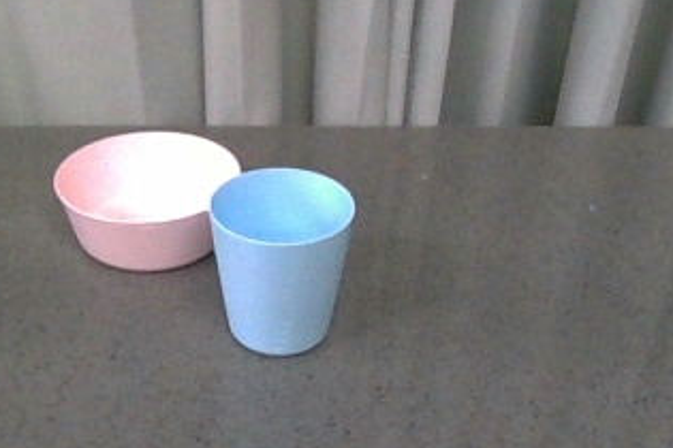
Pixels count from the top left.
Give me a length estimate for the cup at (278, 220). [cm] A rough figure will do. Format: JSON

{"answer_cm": 10}

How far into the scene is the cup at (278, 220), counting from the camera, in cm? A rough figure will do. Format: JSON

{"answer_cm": 48}

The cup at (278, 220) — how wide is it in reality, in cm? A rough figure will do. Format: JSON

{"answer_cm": 6}

